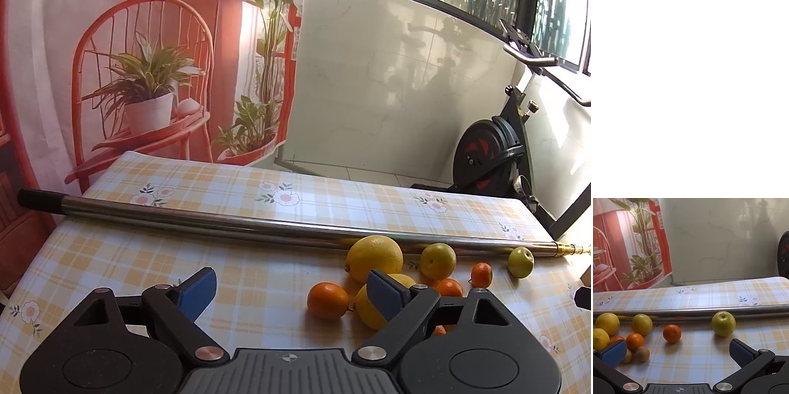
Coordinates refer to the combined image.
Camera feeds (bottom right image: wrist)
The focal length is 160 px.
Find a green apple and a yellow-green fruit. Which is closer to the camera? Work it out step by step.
Green apple: pixel (723, 326), depth ≈ 27.7 cm
Yellow-green fruit: pixel (642, 324), depth ≈ 31.9 cm
Comparison: 27.7 < 31.9
Closer to the camera: green apple
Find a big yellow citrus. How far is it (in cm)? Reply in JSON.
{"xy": [607, 323], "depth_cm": 32.9}
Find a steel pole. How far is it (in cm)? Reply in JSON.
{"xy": [663, 313], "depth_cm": 35.1}
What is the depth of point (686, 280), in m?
1.49
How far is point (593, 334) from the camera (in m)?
0.28
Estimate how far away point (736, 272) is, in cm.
138.7
